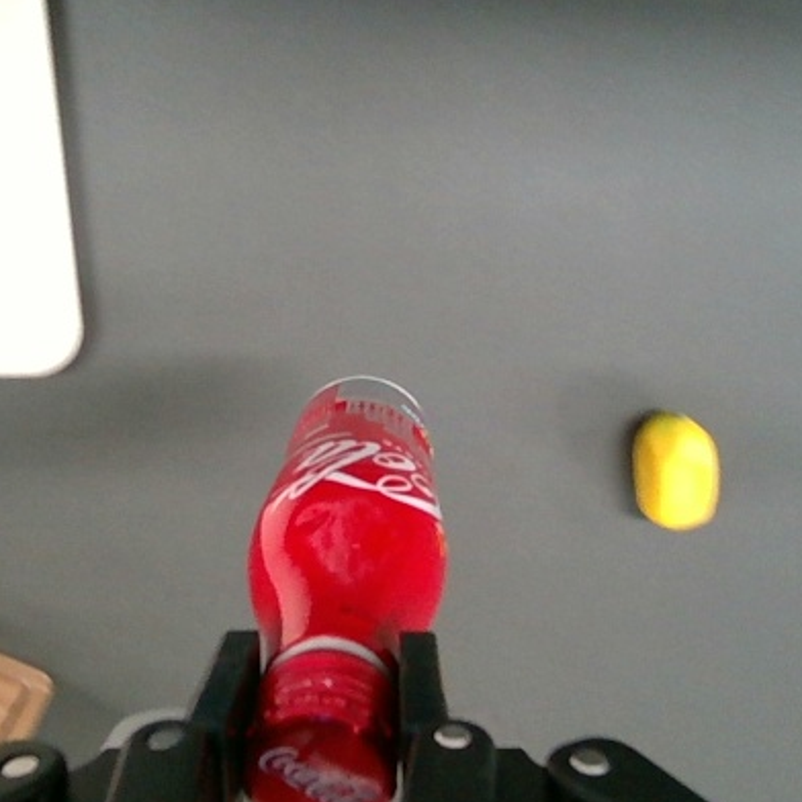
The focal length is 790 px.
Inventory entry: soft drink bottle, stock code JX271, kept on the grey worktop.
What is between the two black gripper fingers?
A red Coca-Cola bottle
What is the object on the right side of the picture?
A small yellow lemon-like object
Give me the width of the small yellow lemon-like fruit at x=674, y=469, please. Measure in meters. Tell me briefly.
The width of the small yellow lemon-like fruit at x=674, y=469 is 0.059 m.
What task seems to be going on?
A gripper seems to be picking up or moving a bottle of soda.
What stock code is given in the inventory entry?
JX271
